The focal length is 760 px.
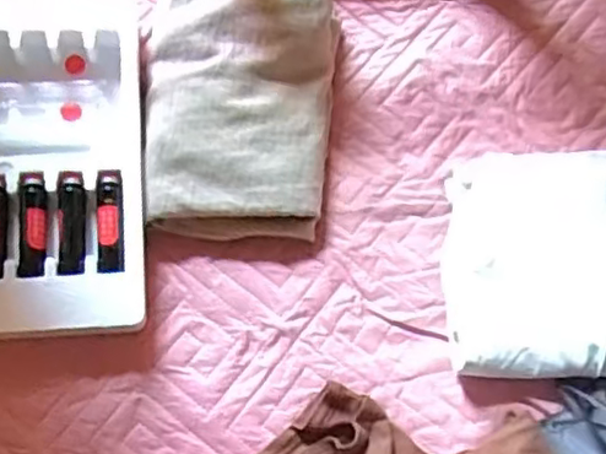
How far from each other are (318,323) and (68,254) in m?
0.20

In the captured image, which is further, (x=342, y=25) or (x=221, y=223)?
(x=342, y=25)

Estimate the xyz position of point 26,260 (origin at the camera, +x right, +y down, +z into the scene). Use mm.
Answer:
(-211, 26, 569)

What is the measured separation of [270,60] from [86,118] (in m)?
0.16

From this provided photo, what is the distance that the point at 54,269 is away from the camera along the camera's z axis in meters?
0.57

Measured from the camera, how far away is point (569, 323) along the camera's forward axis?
0.57 metres

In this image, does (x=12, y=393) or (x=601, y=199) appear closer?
(x=12, y=393)

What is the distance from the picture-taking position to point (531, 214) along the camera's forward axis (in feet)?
2.02

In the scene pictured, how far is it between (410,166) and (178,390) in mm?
274

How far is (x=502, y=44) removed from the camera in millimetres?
714

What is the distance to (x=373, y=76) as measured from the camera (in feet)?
2.28

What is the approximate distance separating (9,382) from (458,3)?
51.8 centimetres

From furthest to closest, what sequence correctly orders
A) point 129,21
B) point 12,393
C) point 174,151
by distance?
point 129,21 > point 174,151 > point 12,393

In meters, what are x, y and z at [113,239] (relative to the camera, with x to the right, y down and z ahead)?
(-0.147, 0.010, 0.584)

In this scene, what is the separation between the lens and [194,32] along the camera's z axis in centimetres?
64.2

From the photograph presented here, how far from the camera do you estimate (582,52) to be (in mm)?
713

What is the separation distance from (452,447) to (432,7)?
0.40 metres

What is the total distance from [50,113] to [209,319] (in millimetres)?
214

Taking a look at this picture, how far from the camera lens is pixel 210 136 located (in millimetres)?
611

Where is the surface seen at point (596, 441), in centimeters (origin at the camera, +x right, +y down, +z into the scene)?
(21.0, 15.3, 54.9)

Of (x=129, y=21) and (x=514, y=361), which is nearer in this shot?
(x=514, y=361)

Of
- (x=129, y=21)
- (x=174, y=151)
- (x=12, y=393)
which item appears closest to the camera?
(x=12, y=393)

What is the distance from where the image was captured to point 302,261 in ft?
2.04
